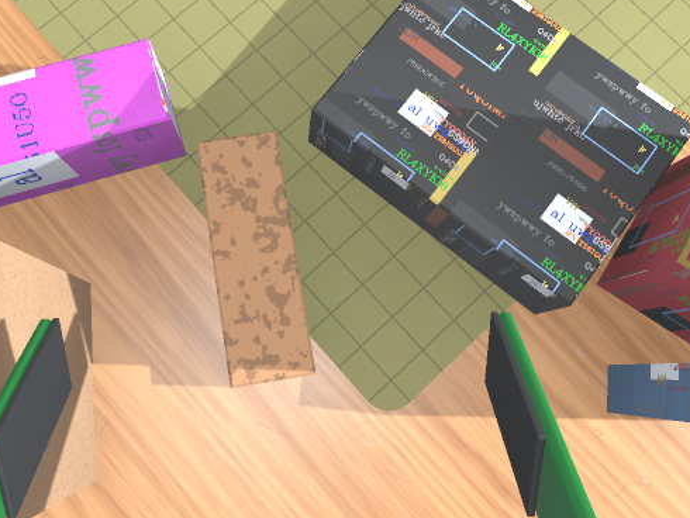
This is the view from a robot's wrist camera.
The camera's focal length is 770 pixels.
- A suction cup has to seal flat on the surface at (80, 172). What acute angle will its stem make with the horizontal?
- 0°
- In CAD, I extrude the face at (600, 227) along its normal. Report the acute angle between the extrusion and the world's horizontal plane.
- 90°
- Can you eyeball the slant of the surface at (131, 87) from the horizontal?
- 0°
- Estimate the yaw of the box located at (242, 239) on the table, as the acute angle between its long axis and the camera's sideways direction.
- 80°
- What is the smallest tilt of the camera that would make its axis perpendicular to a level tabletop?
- 9°
